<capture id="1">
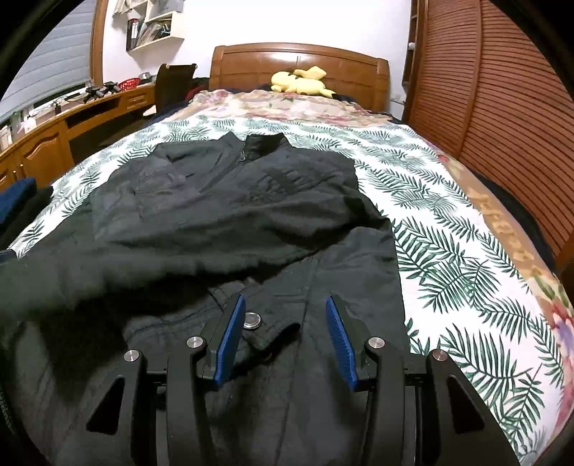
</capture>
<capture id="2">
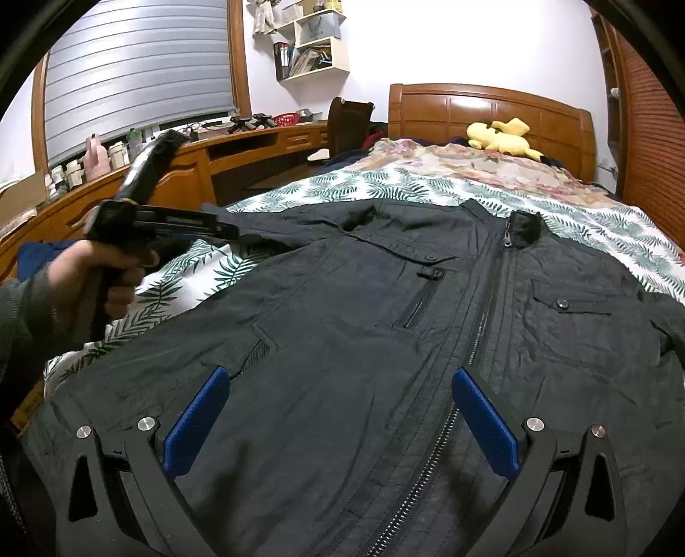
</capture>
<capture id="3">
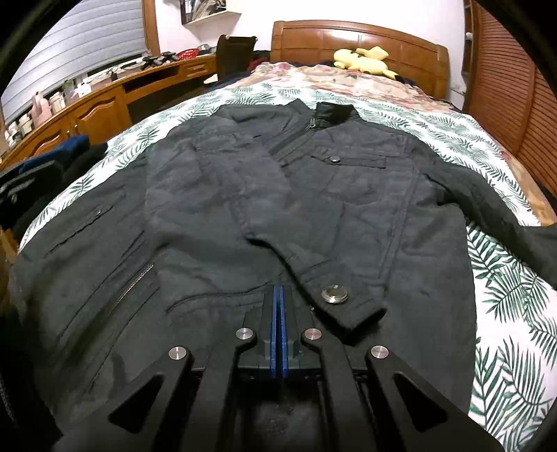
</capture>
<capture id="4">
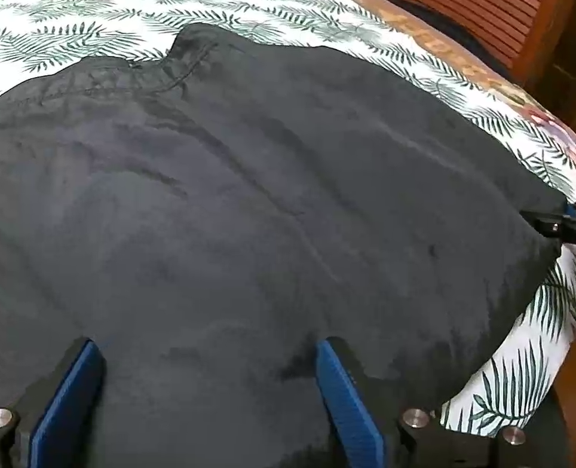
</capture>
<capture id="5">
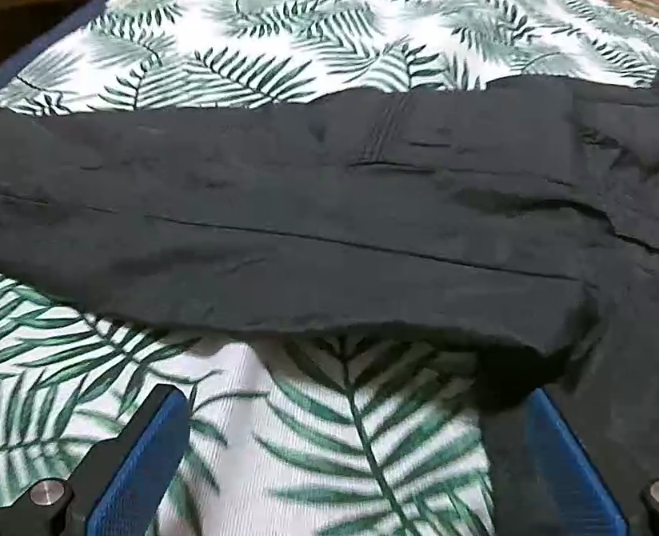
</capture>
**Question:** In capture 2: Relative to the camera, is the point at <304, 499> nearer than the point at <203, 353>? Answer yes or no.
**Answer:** yes

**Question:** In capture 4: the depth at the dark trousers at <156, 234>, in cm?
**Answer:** 14.6 centimeters or so.

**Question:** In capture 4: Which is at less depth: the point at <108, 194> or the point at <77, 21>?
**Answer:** Pretty sure it's the point at <108, 194>.

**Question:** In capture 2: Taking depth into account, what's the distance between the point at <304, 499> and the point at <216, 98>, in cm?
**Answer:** Estimated: 197.1 centimeters.

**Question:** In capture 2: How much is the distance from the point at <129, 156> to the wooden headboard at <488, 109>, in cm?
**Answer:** roughly 214.7 centimeters

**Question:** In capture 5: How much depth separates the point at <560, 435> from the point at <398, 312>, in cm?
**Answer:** That's about 7.3 centimeters.

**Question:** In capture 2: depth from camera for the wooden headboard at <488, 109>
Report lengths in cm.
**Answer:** It's roughly 125.3 centimeters from the lens.

